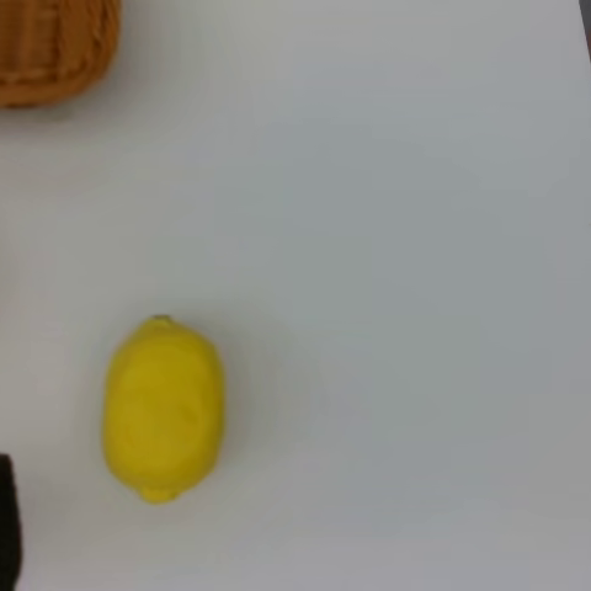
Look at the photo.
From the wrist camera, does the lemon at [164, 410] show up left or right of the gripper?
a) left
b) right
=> a)
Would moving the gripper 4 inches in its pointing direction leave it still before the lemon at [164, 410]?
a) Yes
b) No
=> a)
